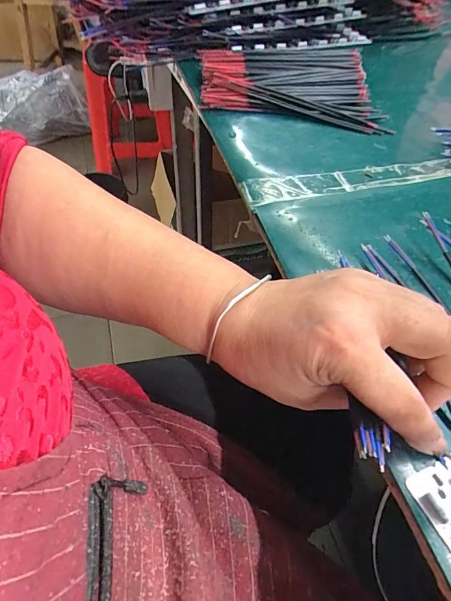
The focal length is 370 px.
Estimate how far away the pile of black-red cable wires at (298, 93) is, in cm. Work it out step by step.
Opposite edges: (200, 91), (369, 92)
Physical size ~ 20.4 cm
Apparent size = sqrt((369 - 200)**2 + (92 - 91)**2) = 169 px
Distance = focal length * physical size / apparent size = 370 * 20.4 / 169 = 44.7 cm
